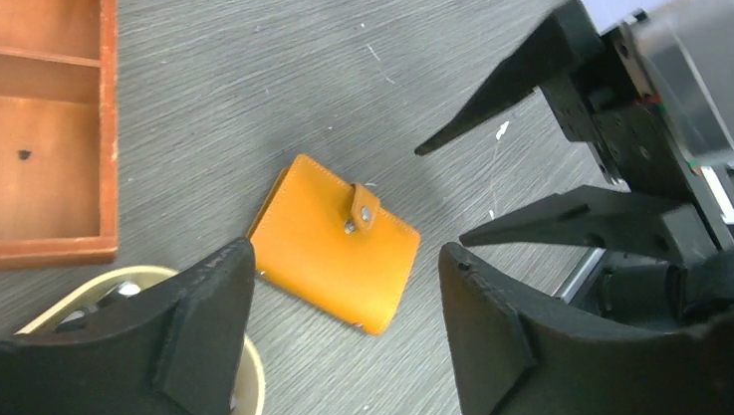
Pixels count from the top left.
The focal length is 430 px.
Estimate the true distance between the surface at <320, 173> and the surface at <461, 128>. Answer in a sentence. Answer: The vector from the surface at <320, 173> to the surface at <461, 128> has a length of 3.7 inches.
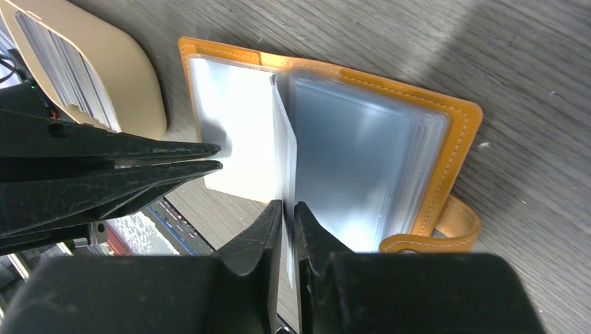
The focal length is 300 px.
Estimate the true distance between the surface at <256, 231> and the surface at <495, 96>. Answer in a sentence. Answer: The vector from the surface at <256, 231> to the surface at <495, 96> has a length of 3.6 inches.
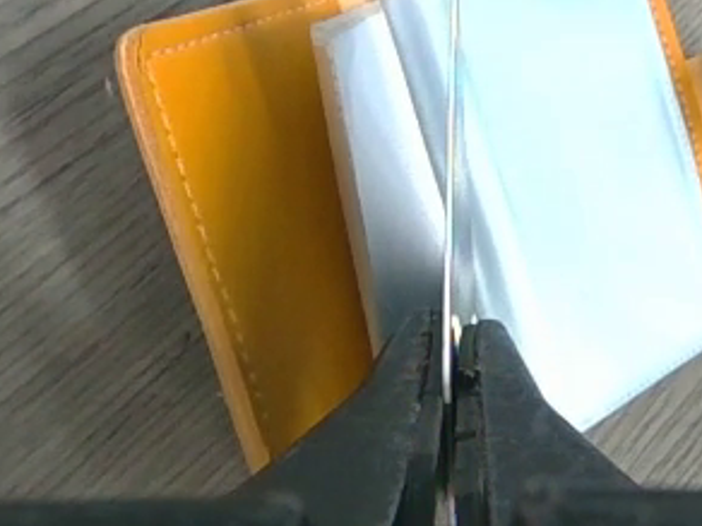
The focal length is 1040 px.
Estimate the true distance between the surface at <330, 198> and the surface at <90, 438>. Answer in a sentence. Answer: The vector from the surface at <330, 198> to the surface at <90, 438> has a length of 2.1 inches.
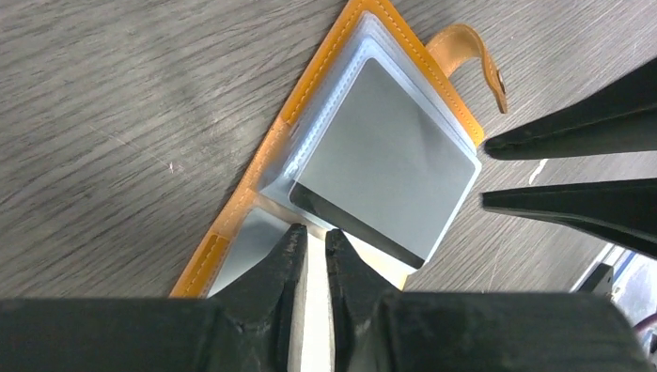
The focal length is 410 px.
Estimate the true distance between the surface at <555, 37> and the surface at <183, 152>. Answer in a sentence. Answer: The vector from the surface at <555, 37> to the surface at <183, 152> has a length of 8.6 inches.
